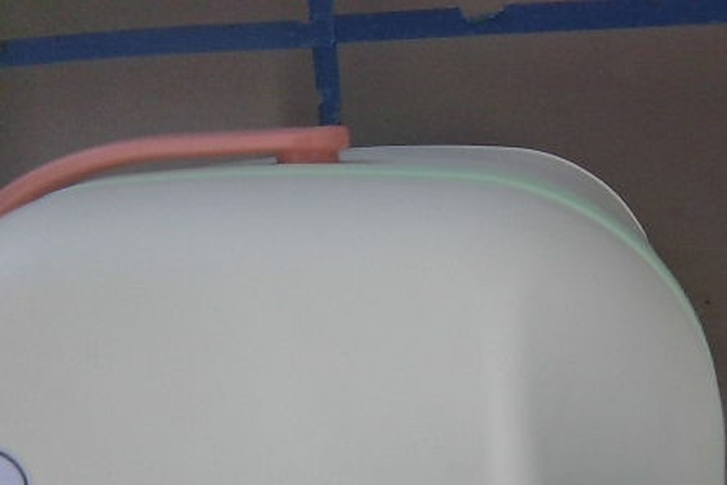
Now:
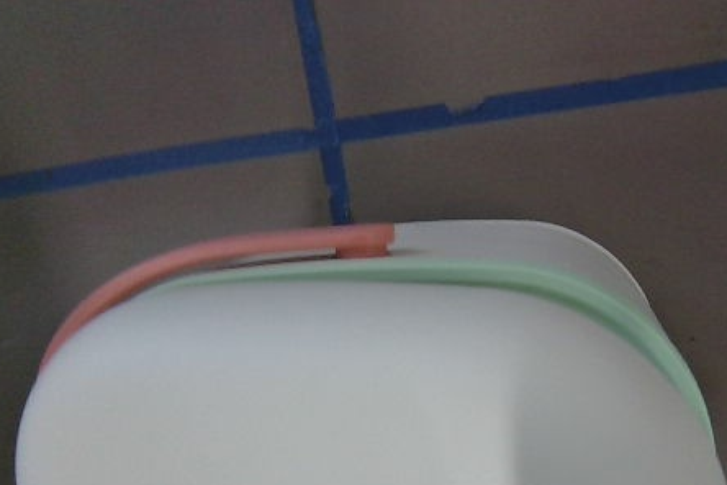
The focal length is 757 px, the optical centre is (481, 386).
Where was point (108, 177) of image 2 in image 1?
[70, 59]
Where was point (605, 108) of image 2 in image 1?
[640, 31]
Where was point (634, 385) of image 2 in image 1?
[666, 340]
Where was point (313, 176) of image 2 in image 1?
[303, 78]
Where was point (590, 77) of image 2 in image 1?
out of view
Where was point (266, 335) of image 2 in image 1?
[216, 235]
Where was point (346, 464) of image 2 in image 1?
[303, 404]
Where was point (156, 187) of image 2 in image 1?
[123, 75]
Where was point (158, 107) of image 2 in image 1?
out of view
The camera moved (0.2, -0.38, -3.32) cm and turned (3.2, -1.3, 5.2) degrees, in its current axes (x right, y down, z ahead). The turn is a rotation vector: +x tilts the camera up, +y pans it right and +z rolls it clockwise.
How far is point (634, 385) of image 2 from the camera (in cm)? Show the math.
In image 1: (666, 340)
Lens distortion: small
Corrected for the turn = (666, 340) rotated by (-3.2, 1.3, -5.2) degrees = (681, 365)
Parallax in x = 681 - 634 = 47 px
Pixels from centre = 681 - 481 = 200 px
Depth = (focal length * move right - pixels from centre * move ahead) / parallax = (757 * 0.2 - 200 * (-3.32)) / 47 = (151.4 - (-664)) / 47 = 815.4 / 47 = 17.3 cm
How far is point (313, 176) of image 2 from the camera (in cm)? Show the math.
In image 1: (303, 78)
Lens distortion: small
Corrected for the turn = (303, 78) rotated by (-3.2, 1.3, -5.2) degrees = (300, 144)
Parallax in y = 144 - 176 = -32 px
Pixels from centre = 144 - 386 = -242 px
Depth = (focal length * move down - pixels from centre * move ahead) / parallax = (757 * (-0.38) - (-242) * (-3.32)) / (-32) = (-287.66 - 803.44) / (-32) = -1091.1 / (-32) = 34.1 cm
